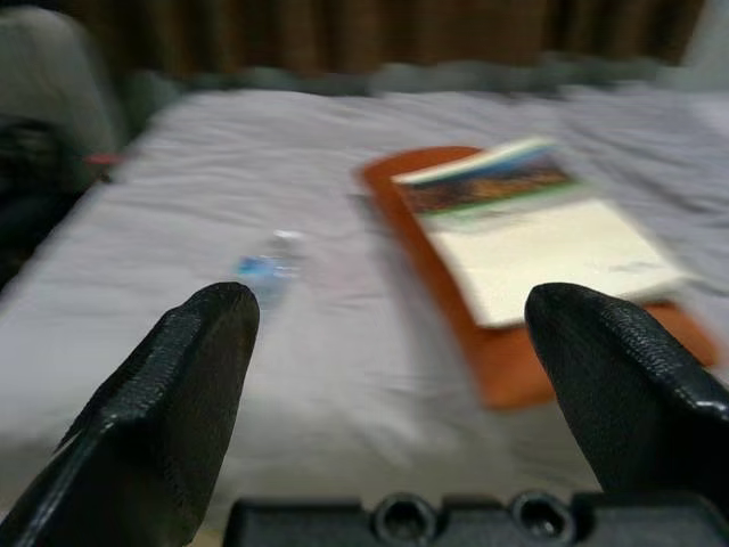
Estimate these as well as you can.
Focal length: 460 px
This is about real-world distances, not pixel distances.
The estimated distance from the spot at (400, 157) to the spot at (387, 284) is 23cm.
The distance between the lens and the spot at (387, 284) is 58cm.
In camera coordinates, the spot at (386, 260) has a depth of 62cm.
